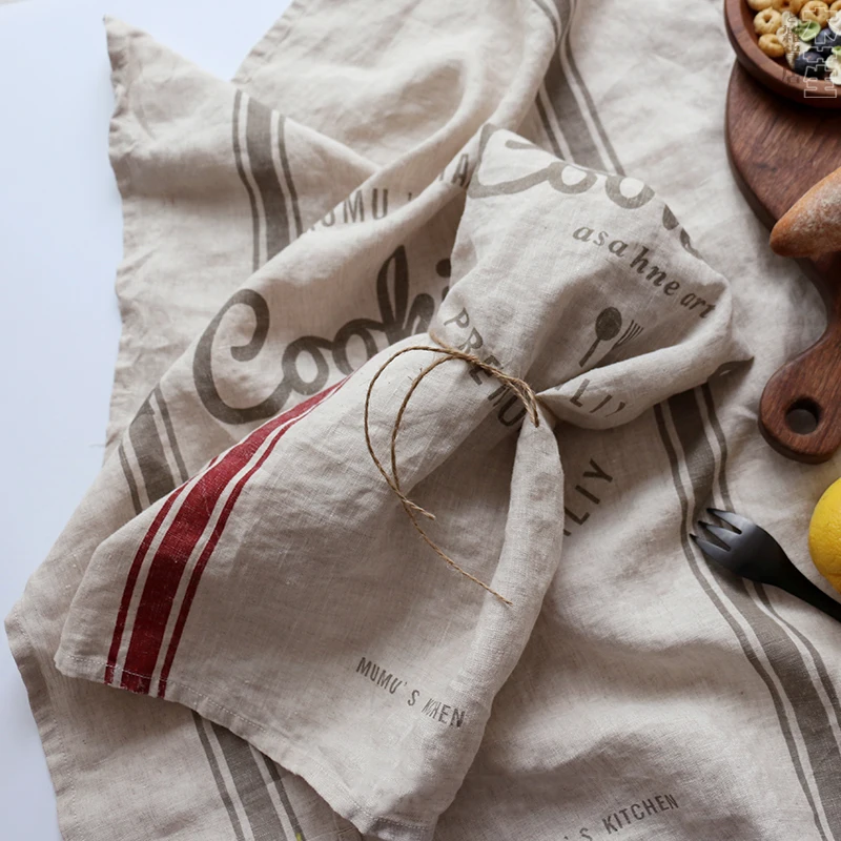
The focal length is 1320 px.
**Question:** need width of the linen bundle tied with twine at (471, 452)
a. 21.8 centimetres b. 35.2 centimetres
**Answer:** a

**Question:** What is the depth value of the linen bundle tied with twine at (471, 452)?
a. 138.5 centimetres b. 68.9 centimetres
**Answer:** b

